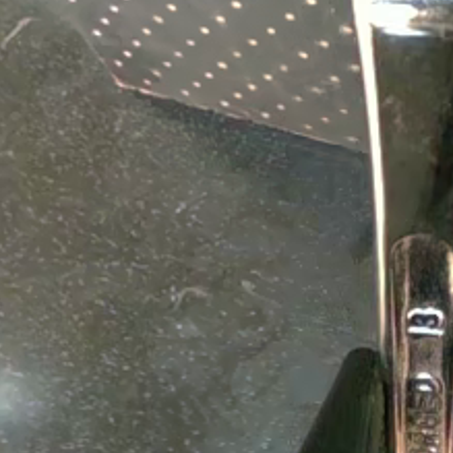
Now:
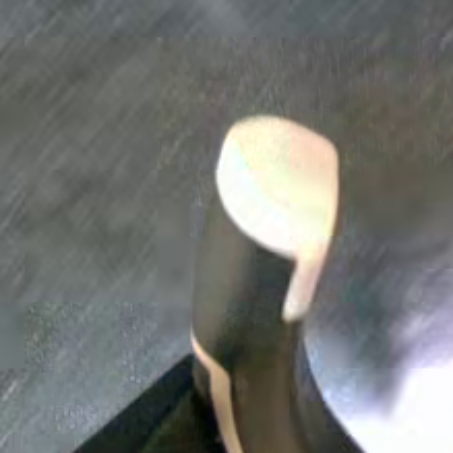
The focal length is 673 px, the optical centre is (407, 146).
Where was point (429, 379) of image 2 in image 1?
out of view
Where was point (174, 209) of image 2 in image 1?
out of view
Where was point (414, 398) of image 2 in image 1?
out of view
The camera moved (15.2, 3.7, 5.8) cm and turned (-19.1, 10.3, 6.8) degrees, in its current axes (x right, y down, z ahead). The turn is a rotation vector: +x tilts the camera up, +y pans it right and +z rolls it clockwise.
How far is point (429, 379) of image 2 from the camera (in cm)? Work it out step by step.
Match in image 1: out of view, so can't triangulate
Depth by eye: about 25.5 cm
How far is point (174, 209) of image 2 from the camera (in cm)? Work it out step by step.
Match in image 1: out of view, so can't triangulate
Depth by eye: about 26.1 cm
